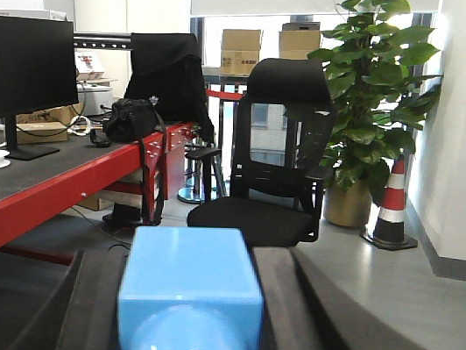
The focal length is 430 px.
Tapping the monitor on its right edge sends it which way, away from the centre or toward the centre of the image?

Away from the centre.

Is pulling the monitor to the right in the photo a way to move it away from the light blue block at (190,302)?

No.

To get the light blue block at (190,302) sharp after focusing on the monitor, would the focus have to move farther out?

No.

